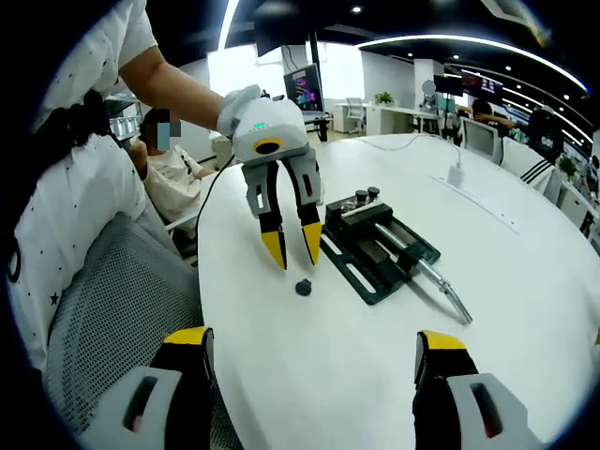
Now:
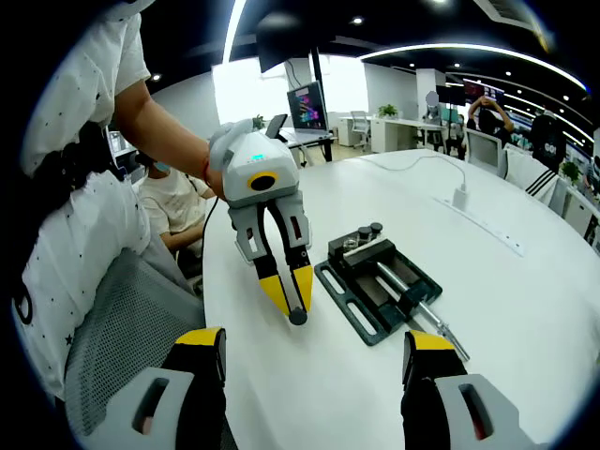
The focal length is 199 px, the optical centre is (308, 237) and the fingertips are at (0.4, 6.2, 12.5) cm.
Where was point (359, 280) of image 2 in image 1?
[357, 241]
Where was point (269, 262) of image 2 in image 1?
[273, 218]
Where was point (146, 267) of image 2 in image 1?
[140, 232]
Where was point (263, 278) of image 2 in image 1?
[266, 233]
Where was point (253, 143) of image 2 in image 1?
[261, 108]
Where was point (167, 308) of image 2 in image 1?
[160, 273]
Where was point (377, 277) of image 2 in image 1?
[375, 240]
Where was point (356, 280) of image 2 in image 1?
[354, 240]
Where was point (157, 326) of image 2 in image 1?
[149, 290]
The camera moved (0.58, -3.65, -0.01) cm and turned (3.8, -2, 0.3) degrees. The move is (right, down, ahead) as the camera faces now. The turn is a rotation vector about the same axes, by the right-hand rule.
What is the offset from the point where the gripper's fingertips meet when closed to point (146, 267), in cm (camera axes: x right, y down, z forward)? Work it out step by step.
In image 1: (140, 232)
Lens distortion: too large to triangulate
Estimated depth ≈ 21.2 cm
Right of the camera ≈ -23.0 cm
Down from the camera ≈ 4.2 cm
Offset = (right, down, depth) - fingertips = (-23.0, 4.2, 21.2) - (0.4, 6.2, 12.5) = (-23.4, -2.0, 8.7) cm
Between the fingers? no
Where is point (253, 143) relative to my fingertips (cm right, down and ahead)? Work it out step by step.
In image 1: (261, 108)
Lens distortion: too large to triangulate
Estimated depth ≈ 16.3 cm
Right of the camera ≈ -5.0 cm
Down from the camera ≈ -8.6 cm
Offset = (right, down, depth) - fingertips = (-5.0, -8.6, 16.3) - (0.4, 6.2, 12.5) = (-5.4, -14.8, 3.8) cm
Between the fingers? no
